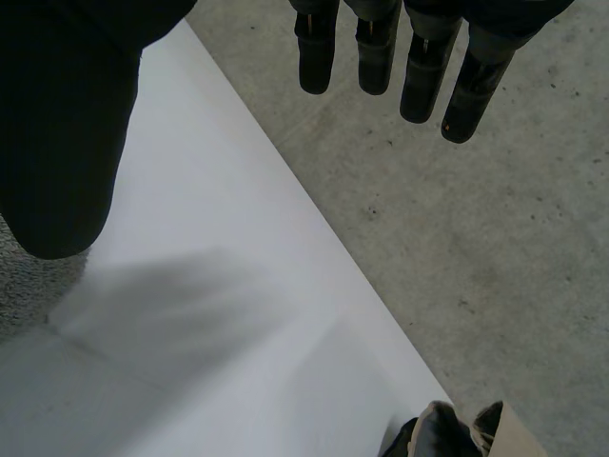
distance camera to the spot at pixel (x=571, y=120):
52.2 centimetres.
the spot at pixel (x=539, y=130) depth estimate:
53.8 centimetres.
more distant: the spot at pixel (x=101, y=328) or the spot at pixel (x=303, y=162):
The spot at pixel (x=303, y=162).
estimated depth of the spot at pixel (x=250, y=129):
65.0 centimetres.
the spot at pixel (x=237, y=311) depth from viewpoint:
30.7 centimetres.
